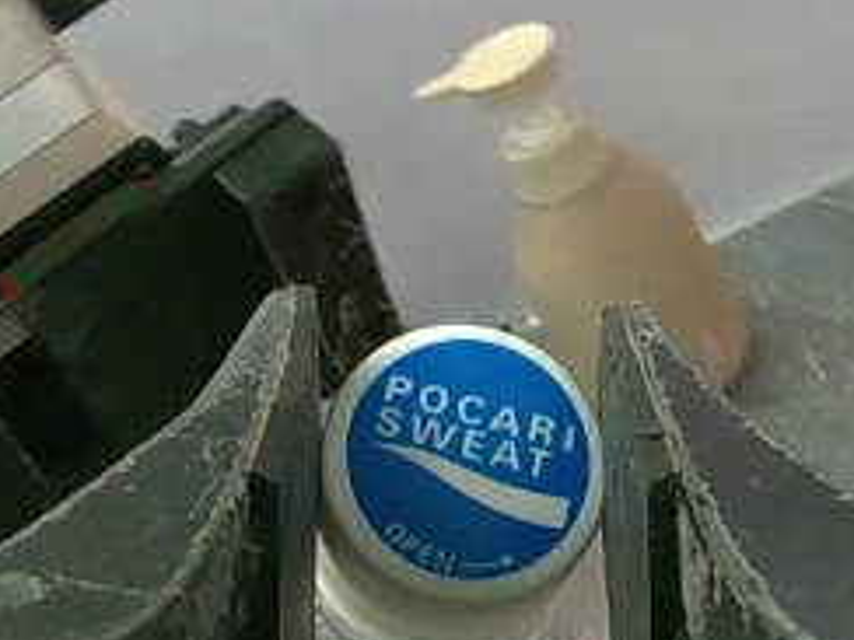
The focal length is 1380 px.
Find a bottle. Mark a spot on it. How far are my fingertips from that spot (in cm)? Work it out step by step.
Where the fingertips would meet: at (468, 328), depth ≈ 14.9 cm
Bottle: at (607, 232), depth ≈ 61.2 cm
Forward = object depth - fingertip depth = 61.2 - 14.9 = 46.3 cm
Right of the fingertips ≈ 5.5 cm
Down from the fingertips ≈ 1.2 cm
Distance = √(forward² + right² + down²) = √(46.3² + 5.5² + 1.2²) = 46.6 cm
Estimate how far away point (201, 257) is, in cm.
25.1
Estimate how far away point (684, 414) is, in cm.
10.8
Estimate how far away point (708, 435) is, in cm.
10.3
